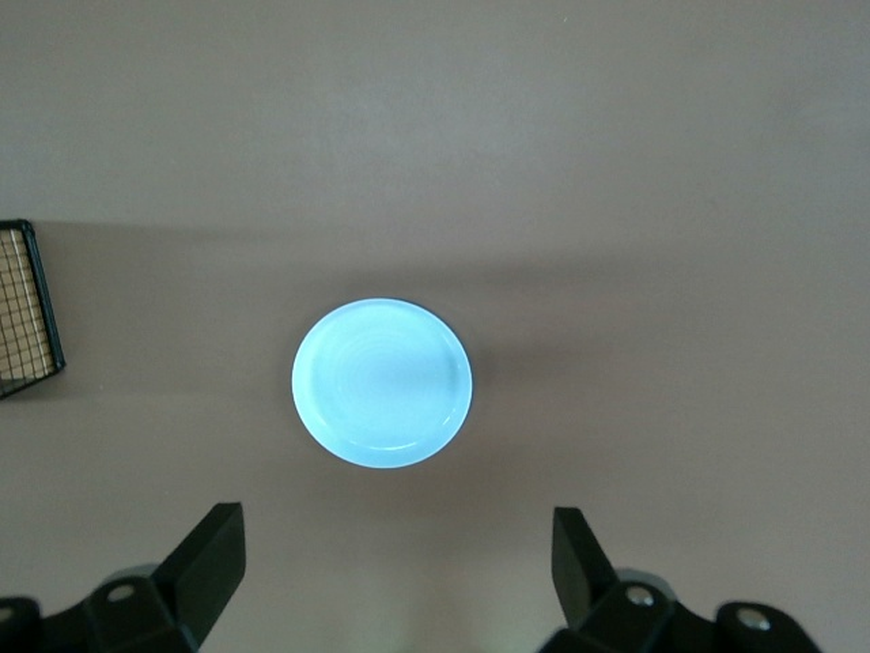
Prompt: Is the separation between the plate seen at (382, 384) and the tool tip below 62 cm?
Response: Yes.

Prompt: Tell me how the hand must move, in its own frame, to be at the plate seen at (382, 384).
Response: Left: 4.5 cm / down: 4.5 cm / forward: 39.3 cm.

